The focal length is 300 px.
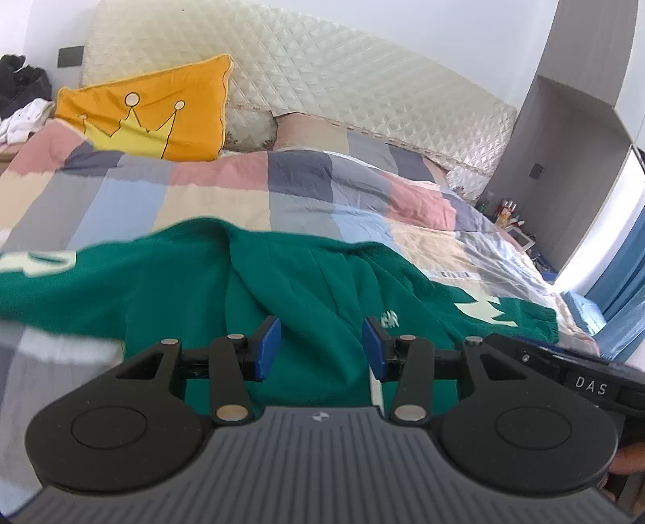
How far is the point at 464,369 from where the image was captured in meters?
0.082

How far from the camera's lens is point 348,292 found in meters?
0.456

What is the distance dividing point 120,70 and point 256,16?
506 millimetres

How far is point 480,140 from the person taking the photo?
3.827 feet

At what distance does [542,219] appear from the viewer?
135.9cm

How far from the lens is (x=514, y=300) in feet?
2.228

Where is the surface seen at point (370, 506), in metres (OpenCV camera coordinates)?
(0.008, 0.041, 0.036)

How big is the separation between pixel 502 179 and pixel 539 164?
29.7cm

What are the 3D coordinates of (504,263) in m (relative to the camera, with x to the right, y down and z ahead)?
(0.605, 0.034, 0.875)

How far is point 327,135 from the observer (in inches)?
36.79

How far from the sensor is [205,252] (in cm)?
47.6

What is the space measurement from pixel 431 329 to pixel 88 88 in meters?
1.193

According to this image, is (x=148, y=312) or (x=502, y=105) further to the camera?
(x=502, y=105)

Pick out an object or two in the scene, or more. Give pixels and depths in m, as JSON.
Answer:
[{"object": "cuffed sleeve", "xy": [520, 316], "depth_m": 0.631}, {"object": "quilted headboard", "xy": [342, 80], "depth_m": 0.946}, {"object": "green sweatshirt", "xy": [306, 290], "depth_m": 0.445}, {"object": "orange crown cushion", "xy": [161, 109], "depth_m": 0.736}]

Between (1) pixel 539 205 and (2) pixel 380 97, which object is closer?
(2) pixel 380 97

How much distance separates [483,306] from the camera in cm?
66.5

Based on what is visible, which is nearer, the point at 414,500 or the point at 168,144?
the point at 414,500
